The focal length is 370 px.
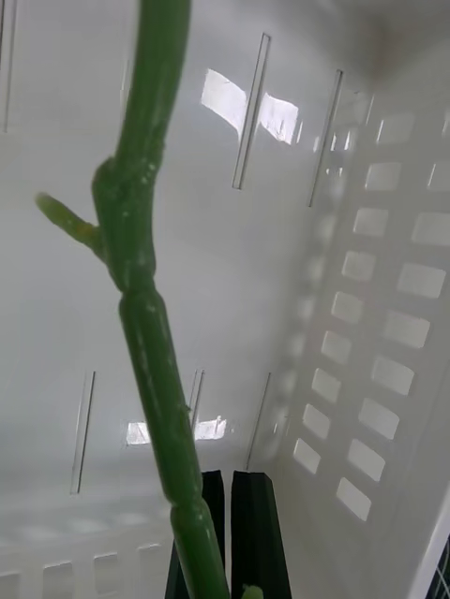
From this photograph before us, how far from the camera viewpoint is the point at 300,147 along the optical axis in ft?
0.755

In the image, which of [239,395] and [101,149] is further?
[239,395]

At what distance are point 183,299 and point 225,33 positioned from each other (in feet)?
0.485

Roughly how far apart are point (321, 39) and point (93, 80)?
0.136 metres

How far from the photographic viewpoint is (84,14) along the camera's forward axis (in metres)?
0.166

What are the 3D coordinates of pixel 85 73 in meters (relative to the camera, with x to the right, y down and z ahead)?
(-0.064, -0.108, 0.173)

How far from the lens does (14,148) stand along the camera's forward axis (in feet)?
0.558

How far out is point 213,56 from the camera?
19.4 cm

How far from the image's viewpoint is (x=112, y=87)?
179 mm

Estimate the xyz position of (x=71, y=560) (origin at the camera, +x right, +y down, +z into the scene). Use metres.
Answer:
(-0.091, 0.160, 0.224)

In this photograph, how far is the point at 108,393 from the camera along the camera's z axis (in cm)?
22.1

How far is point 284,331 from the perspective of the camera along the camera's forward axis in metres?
0.264

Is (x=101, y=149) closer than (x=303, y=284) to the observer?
Yes

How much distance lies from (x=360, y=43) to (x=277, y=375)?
0.225 meters

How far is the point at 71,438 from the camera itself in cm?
21.9

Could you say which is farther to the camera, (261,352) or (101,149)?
(261,352)

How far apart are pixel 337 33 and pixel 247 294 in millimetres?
167
